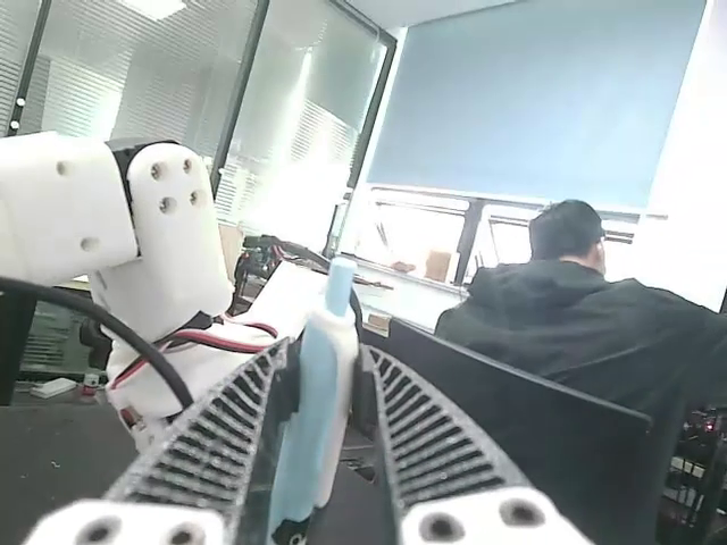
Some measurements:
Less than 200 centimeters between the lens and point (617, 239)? no
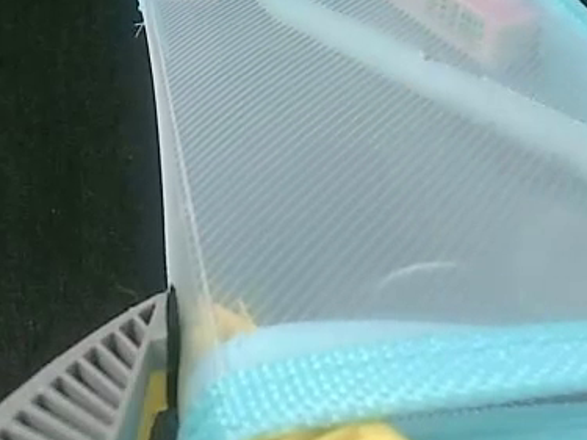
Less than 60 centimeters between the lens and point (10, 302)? yes
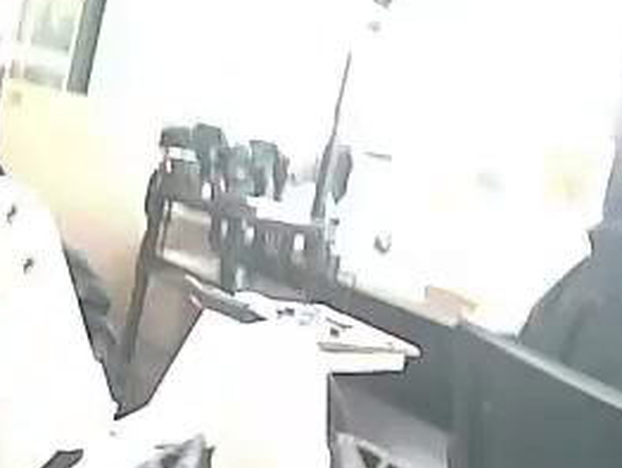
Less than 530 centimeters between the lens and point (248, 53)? yes
